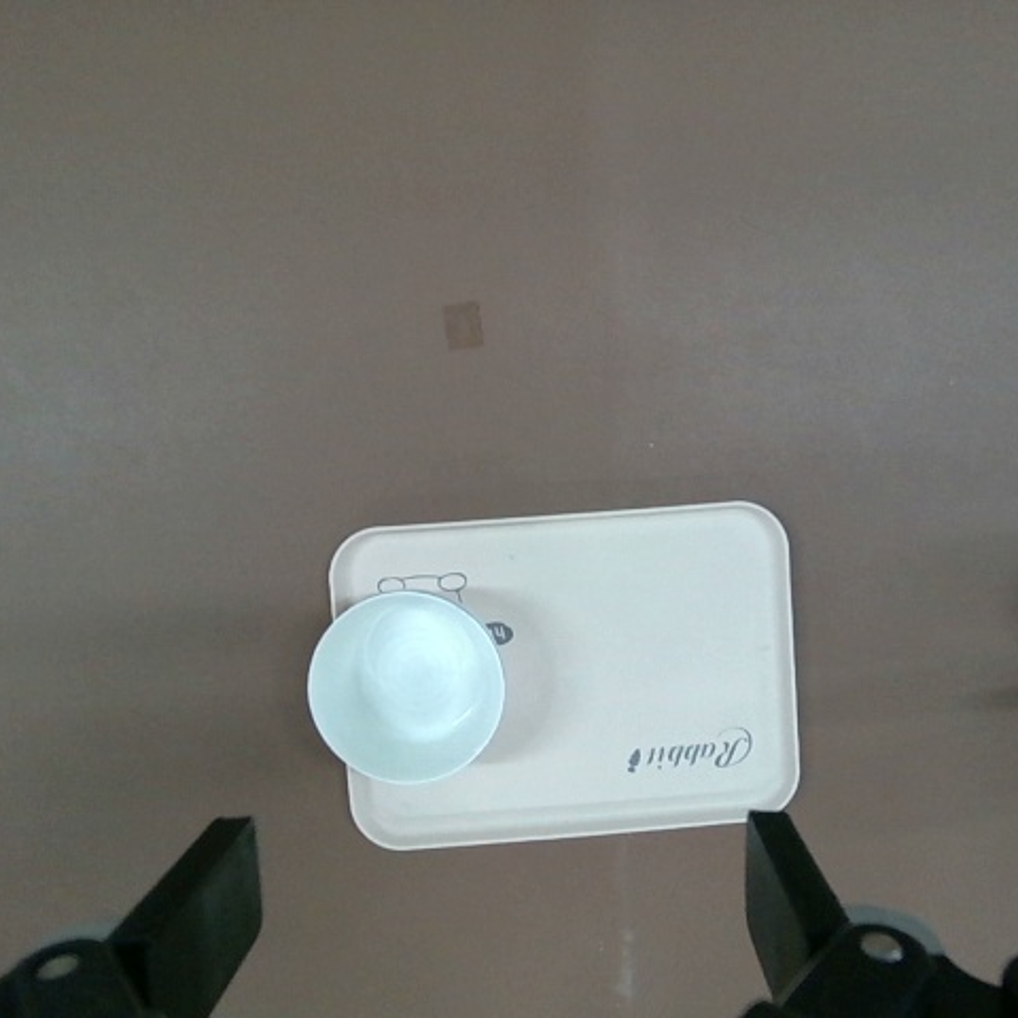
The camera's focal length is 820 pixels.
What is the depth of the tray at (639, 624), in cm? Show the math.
Actual size ≈ 21.9 cm
Opposite edges: (555, 517), (577, 834)
Size in pixels = √((577 − 555)² + (834 − 517)²) = 318 px
Distance from the camera = focal length × actual size / size in pixels = 820 × 21.9 / 318 = 56.5 cm
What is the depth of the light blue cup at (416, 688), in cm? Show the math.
Actual size ≈ 11.9 cm
Opposite edges: (308, 688), (503, 688)
Size in pixels = 503 − 308 = 195 px
Distance from the camera = focal length × actual size / size in pixels = 820 × 11.9 / 195 = 50.0 cm
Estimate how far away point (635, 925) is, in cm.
57.3
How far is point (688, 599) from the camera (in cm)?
55.8
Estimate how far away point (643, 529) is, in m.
0.55
